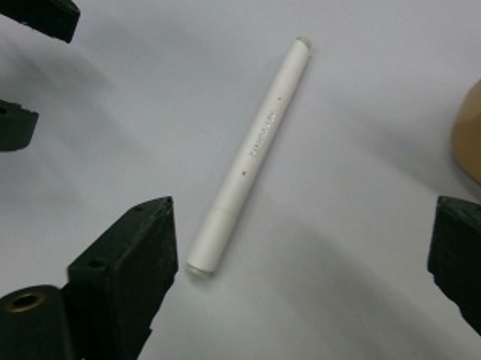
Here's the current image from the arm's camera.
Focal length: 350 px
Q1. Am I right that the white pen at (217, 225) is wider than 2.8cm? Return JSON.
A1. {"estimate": false}

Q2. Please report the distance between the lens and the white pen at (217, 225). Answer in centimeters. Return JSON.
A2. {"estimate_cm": 15.1}

